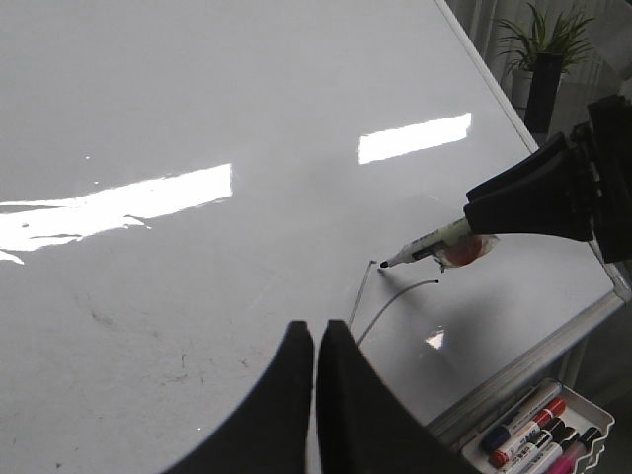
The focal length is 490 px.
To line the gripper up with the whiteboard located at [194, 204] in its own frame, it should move 80 mm left and 36 mm down.
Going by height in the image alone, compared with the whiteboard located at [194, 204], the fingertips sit lower.
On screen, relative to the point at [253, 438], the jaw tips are higher.
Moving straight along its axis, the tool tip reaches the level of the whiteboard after 215 mm.
